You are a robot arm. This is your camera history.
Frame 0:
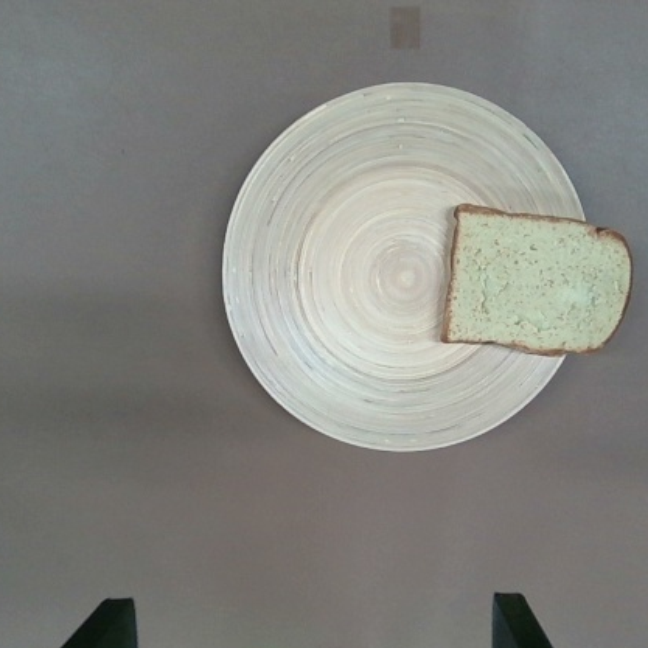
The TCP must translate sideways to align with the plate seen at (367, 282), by 2.0 cm to the right.
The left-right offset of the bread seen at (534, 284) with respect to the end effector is 15.3 cm to the right.
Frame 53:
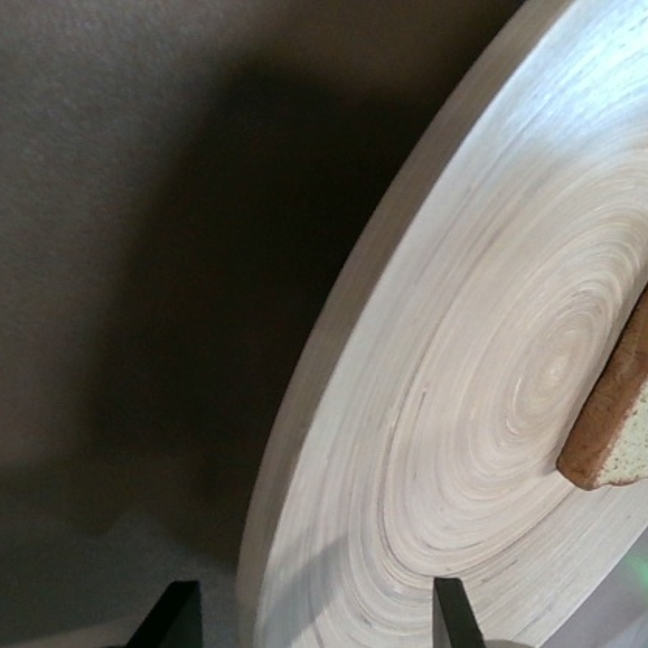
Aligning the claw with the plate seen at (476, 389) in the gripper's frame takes 4.9 cm to the right and 5.6 cm up.
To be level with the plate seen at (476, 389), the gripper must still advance 3.5 cm.
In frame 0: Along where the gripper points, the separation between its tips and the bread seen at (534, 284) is 33.2 cm.
